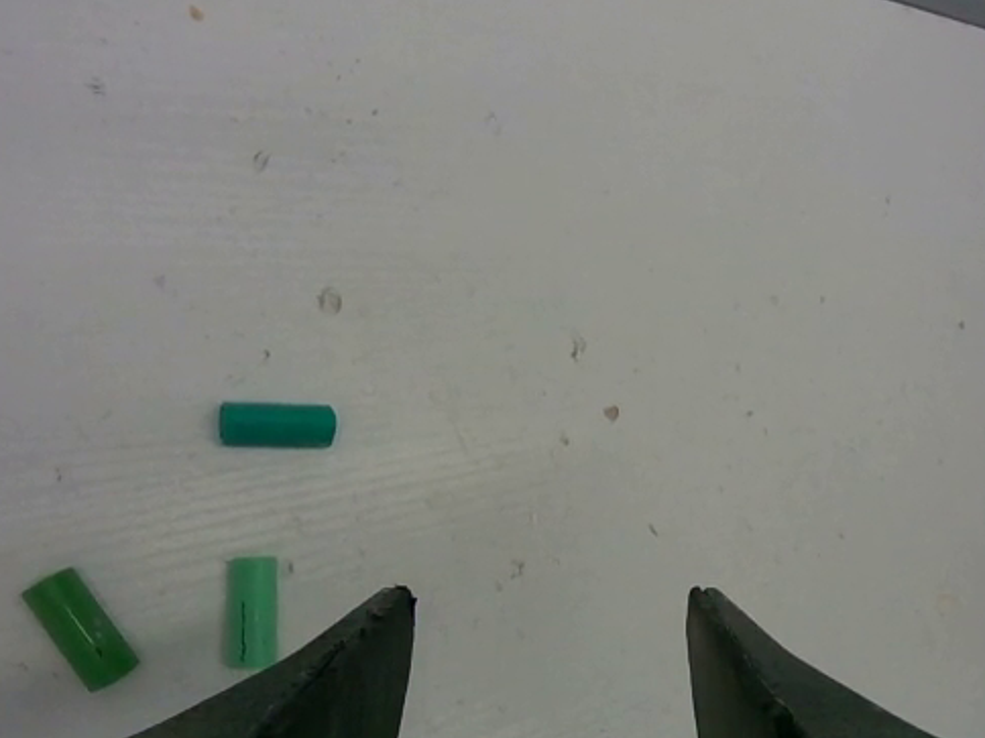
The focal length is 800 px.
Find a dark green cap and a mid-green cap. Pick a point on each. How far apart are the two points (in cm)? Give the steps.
Dark green cap: pixel (247, 423), depth ≈ 21.9 cm
Mid-green cap: pixel (60, 600), depth ≈ 19.2 cm
Difference across the image ≈ 5.6 cm
Depth difference = 21.9 - 19.2 = 2.7 cm
Distance = √(difference across the image² + depth difference²) = √(5.6² + 2.7²) = 6.2 cm
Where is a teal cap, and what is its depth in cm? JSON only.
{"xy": [251, 576], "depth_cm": 22.0}
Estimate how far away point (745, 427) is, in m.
0.34
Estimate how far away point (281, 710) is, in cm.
8.8
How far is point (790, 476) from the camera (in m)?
0.35
